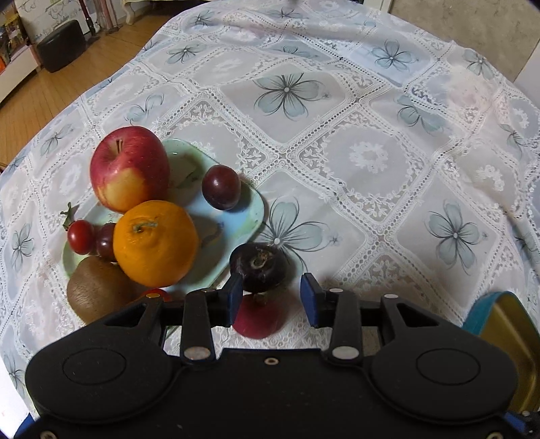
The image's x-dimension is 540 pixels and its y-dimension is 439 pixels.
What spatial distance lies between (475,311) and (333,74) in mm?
297

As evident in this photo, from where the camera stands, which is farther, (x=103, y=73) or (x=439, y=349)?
(x=103, y=73)

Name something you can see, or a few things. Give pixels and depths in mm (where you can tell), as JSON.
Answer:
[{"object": "lace-covered desk", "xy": [354, 162]}, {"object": "rough stem scar", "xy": [263, 258], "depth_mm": 185}, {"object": "reddish fruit", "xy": [258, 319], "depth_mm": 164}, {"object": "brown kiwi", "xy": [98, 292], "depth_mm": 150}, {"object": "pale green rectangular plate", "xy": [236, 223], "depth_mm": 221}, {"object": "red apple", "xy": [130, 169], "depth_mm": 164}]

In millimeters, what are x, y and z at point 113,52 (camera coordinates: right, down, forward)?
(-1046, -1104, 1127)

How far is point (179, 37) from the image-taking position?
1.382 feet

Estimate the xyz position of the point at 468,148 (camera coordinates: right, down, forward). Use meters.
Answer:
(0.230, -0.085, 0.221)

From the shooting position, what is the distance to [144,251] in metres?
0.148

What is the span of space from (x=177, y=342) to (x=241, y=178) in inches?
6.22

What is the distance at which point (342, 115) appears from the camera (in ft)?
0.879

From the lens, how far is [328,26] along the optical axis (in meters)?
0.330

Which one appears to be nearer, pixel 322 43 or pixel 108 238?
pixel 108 238

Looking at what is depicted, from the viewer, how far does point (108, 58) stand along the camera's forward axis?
109.6 centimetres

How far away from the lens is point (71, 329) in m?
0.166

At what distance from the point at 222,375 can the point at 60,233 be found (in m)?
0.261

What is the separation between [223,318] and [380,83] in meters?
0.313

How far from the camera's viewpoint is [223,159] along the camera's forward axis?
0.244m

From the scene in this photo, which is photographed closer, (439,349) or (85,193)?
(439,349)

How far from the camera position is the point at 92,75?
40.21 inches
